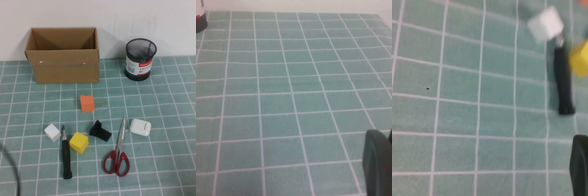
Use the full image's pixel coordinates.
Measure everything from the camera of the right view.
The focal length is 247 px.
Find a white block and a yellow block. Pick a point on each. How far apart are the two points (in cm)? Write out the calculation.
White block: pixel (545, 23), depth ~ 32.1 cm
Yellow block: pixel (586, 57), depth ~ 34.5 cm
Difference across the image ~ 7.3 cm
Depth difference = 34.5 - 32.1 = 2.4 cm
Distance = sqrt(difference across the image**2 + depth difference**2) = sqrt(7.3**2 + 2.4**2) = 7.7 cm
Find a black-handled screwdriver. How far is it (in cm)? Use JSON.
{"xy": [562, 81], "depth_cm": 33.6}
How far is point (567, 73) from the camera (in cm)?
34.0
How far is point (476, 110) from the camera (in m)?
0.303
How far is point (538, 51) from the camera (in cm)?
35.5
